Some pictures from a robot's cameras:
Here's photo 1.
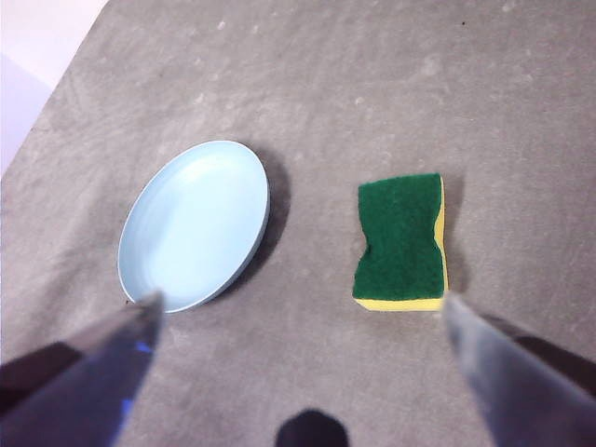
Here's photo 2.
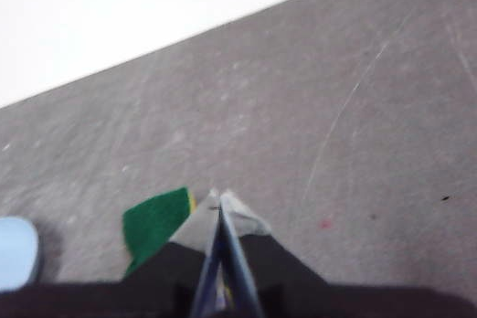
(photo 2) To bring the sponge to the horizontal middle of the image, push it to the right.
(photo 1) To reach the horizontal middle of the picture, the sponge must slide left.
